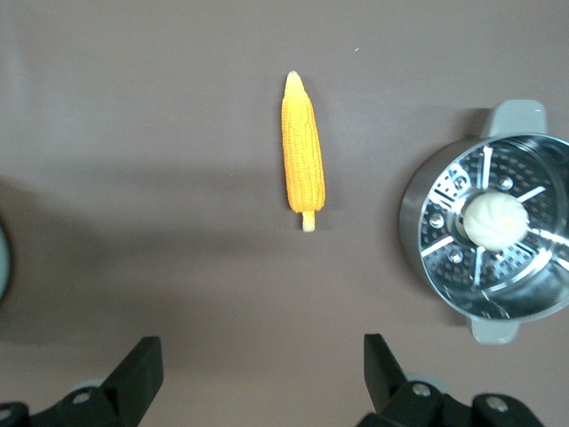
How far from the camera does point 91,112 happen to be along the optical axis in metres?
0.469

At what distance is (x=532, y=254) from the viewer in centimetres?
49.2

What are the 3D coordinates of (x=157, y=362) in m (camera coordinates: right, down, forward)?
(-0.055, 0.063, 0.145)

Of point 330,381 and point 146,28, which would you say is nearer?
point 146,28

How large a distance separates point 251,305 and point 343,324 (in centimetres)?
14.3

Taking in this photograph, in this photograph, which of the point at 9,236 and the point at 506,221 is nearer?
the point at 506,221

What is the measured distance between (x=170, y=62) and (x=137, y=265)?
0.291 m

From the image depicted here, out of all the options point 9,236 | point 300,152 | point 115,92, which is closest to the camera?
point 300,152

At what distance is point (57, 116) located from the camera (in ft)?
1.544

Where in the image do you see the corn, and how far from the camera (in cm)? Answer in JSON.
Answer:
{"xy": [302, 156], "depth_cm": 43.6}

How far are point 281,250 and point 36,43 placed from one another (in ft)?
1.418

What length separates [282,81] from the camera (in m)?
0.459

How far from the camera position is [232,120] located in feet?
1.540

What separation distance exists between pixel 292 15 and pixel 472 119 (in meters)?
0.277

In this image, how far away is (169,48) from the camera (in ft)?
1.486

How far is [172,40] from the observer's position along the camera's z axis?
45.1cm

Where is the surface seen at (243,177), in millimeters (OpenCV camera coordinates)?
(-61, -52, 483)

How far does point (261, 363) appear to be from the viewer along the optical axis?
0.535 m
